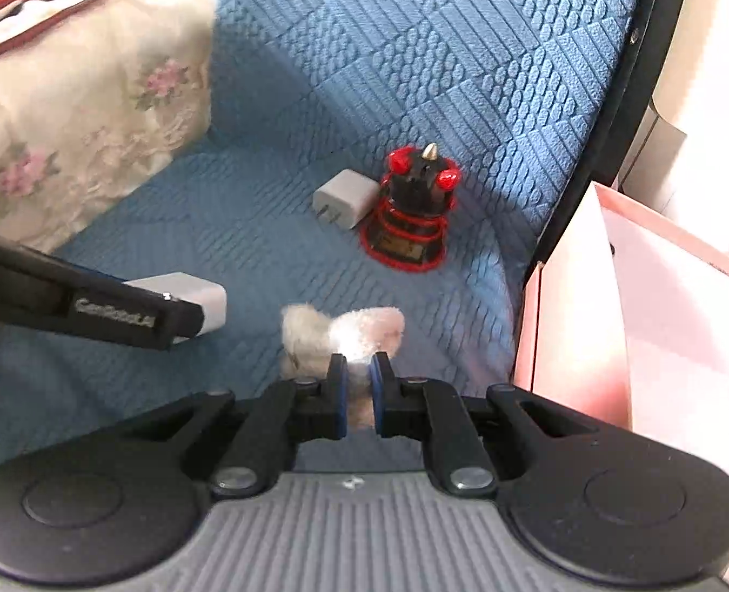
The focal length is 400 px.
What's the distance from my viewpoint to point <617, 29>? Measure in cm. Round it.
Point <617, 29> lies at roughly 19 cm from the camera.
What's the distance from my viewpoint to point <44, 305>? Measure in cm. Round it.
Point <44, 305> lies at roughly 9 cm from the camera.
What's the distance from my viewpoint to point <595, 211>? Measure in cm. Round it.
Point <595, 211> lies at roughly 22 cm from the camera.
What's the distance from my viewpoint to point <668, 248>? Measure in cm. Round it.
Point <668, 248> lies at roughly 24 cm from the camera.
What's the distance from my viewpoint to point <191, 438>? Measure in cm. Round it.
Point <191, 438> lies at roughly 7 cm from the camera.
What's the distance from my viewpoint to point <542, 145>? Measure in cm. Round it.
Point <542, 145> lies at roughly 27 cm from the camera.
